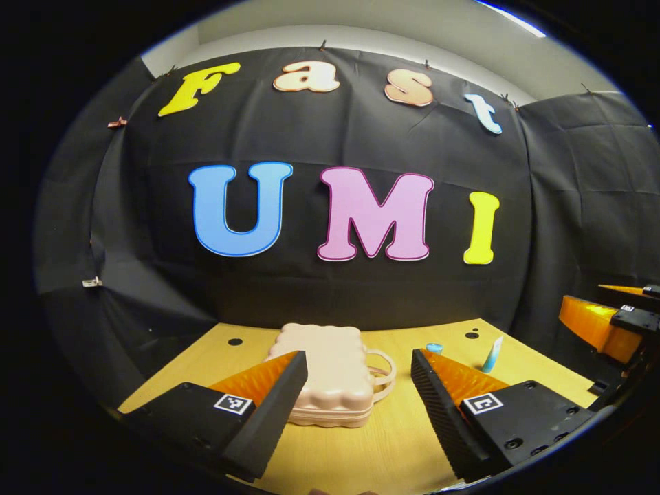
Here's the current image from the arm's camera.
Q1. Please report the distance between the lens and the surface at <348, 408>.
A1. 29.1 cm

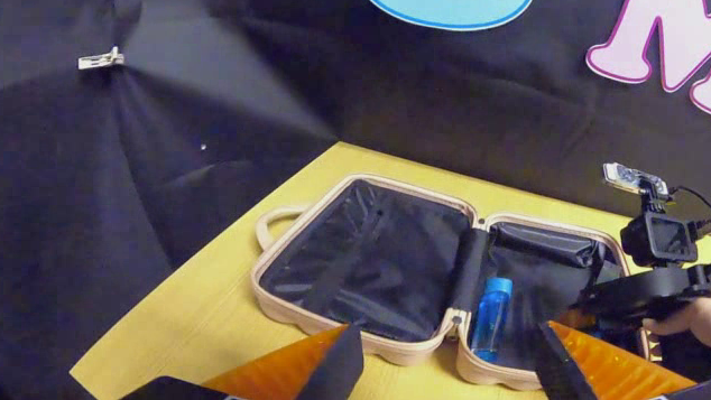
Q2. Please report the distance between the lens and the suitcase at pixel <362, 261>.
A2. 48.0 cm

